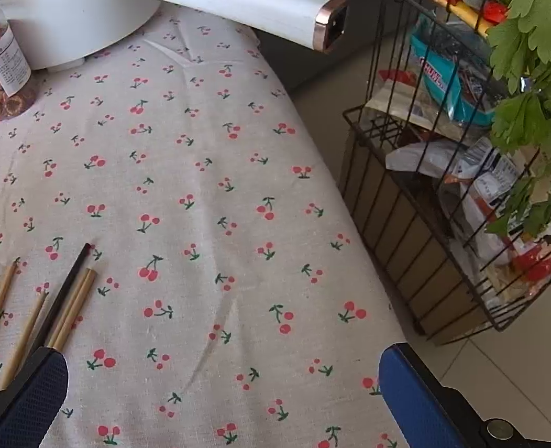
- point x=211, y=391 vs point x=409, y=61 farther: Point x=409, y=61.
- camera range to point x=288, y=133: 0.30 meters.
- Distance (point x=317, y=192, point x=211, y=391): 0.15 meters.
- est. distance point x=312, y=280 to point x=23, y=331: 0.19 meters.
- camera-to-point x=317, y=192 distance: 0.27 meters.
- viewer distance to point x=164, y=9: 0.40 meters.
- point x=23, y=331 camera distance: 0.20 meters.
